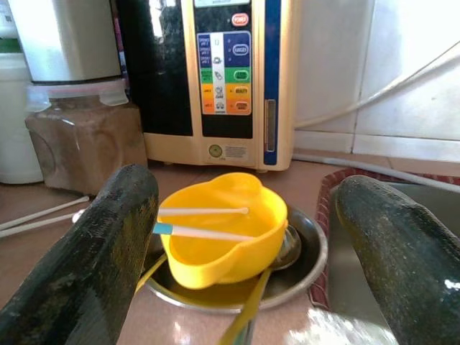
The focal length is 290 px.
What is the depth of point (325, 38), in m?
0.471
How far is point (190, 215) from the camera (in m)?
0.258
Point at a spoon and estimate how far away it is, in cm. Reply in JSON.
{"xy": [292, 244], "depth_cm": 25.6}
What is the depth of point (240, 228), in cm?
28.2
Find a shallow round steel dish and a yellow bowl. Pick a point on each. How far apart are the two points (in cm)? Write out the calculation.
Shallow round steel dish: at (226, 297), depth ≈ 20.2 cm
Yellow bowl: at (232, 266), depth ≈ 19.7 cm
Difference in the image plane ≈ 2.5 cm
Depth difference = 20.2 - 19.7 = 0.5 cm
Distance = √(difference in the image plane² + depth difference²) = √(2.5² + 0.5²) = 2.5 cm
